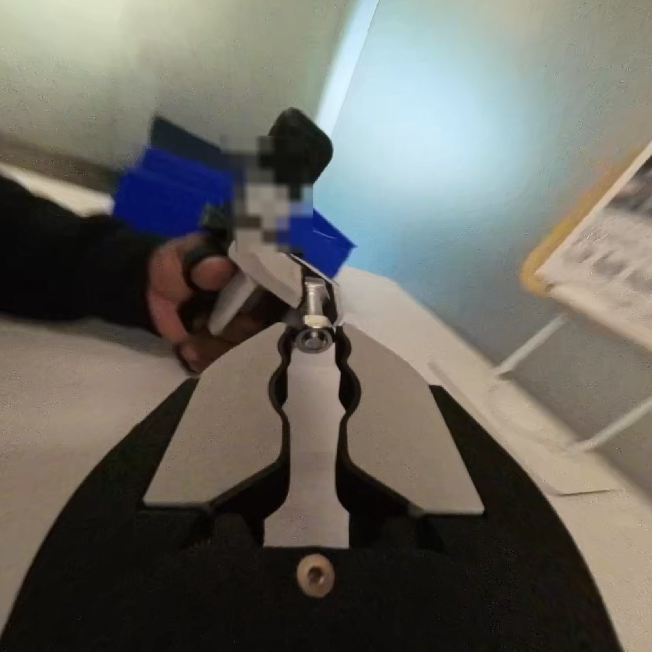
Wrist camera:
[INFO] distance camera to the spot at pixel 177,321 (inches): 9.2
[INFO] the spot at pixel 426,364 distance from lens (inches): 18.5
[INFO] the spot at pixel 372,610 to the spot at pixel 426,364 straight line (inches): 17.7
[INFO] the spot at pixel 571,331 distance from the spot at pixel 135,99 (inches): 52.2
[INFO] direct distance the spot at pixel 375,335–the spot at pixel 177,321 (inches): 12.3
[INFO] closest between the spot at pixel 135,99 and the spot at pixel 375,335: spot at pixel 375,335
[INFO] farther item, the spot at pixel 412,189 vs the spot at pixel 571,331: spot at pixel 412,189
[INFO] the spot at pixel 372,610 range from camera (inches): 1.7
